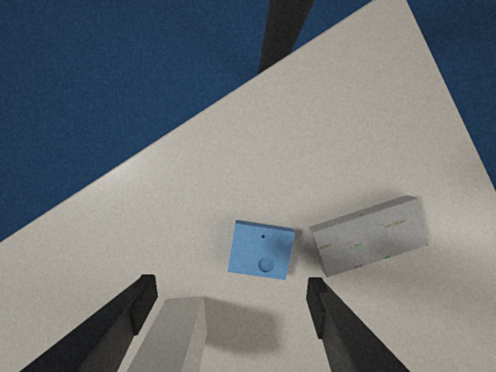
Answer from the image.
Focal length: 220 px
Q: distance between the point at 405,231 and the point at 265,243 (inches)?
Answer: 6 in
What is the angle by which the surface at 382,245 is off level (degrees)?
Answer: 0 deg
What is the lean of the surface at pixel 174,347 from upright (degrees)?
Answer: 0 deg
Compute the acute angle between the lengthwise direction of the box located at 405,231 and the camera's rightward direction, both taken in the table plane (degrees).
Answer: 19 deg
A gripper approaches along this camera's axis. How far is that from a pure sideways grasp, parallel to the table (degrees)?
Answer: 82 deg
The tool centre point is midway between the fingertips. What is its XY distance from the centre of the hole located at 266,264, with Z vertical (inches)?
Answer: 2 in
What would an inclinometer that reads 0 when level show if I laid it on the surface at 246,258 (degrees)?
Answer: 0 deg
